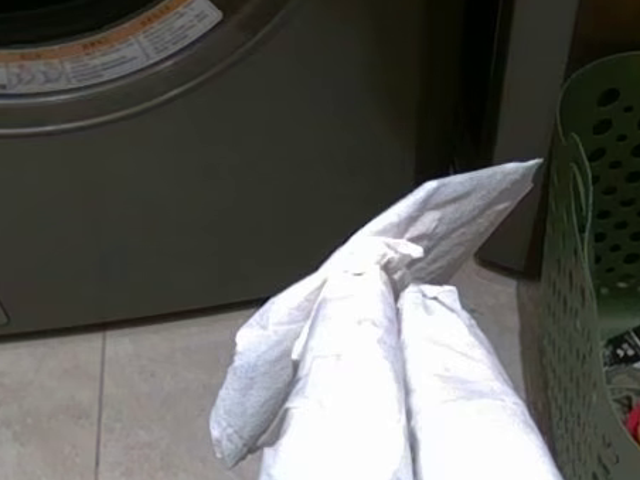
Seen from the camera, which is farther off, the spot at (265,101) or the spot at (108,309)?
spot at (108,309)
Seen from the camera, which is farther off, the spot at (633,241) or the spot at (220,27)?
spot at (633,241)
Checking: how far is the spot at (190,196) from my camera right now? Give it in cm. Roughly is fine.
86
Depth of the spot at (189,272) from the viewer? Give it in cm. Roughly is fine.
94
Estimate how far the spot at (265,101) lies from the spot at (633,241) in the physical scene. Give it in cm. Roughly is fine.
39
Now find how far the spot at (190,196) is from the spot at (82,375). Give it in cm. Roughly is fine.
25
